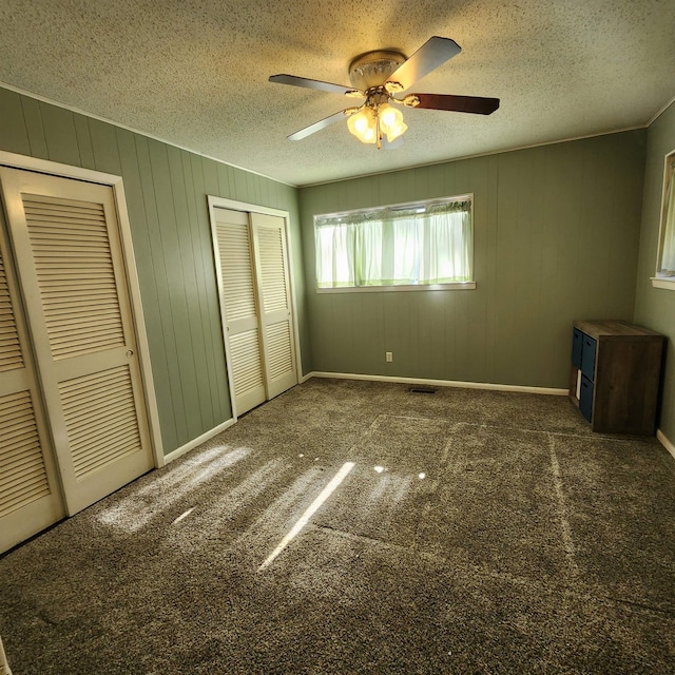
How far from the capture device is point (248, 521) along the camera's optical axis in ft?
7.16

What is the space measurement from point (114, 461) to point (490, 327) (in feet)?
12.1

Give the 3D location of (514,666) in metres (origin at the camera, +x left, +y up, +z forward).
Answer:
(-0.62, -1.16, 1.31)

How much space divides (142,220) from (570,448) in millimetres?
3628

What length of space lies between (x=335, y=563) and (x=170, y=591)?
0.78m

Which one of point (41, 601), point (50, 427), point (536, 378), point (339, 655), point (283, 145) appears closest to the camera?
point (339, 655)

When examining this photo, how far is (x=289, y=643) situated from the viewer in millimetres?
1438

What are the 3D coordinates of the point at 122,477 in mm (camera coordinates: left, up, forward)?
(1533, -998, 2641)

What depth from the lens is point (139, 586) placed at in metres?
1.76

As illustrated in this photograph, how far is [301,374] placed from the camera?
190 inches

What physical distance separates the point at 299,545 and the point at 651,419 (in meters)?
2.83

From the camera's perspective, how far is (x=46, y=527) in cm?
220

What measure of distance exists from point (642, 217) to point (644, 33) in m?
1.97

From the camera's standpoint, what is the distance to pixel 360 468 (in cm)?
269

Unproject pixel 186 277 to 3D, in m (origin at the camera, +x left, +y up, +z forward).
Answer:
(1.28, 0.51, 3.14)

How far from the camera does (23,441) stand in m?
2.08

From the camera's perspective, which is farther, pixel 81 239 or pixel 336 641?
pixel 81 239

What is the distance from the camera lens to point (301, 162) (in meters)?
3.68

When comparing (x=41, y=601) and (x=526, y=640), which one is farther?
(x=41, y=601)

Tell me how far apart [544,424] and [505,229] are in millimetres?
1970

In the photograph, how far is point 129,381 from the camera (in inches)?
105

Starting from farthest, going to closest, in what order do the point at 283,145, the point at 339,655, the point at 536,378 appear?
the point at 536,378 > the point at 283,145 > the point at 339,655

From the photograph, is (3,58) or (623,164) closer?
(3,58)
